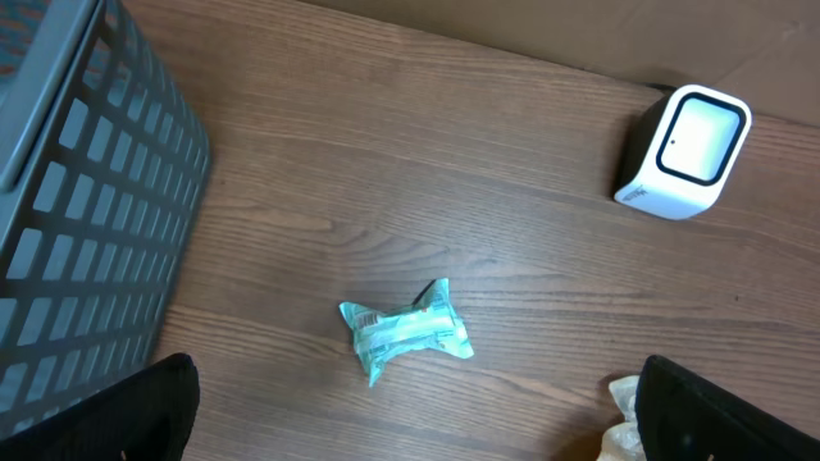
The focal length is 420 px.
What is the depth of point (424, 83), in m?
0.493
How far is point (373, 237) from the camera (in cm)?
46.2
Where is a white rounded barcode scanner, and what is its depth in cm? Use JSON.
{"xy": [687, 136], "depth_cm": 42.4}
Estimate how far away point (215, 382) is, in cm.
42.7
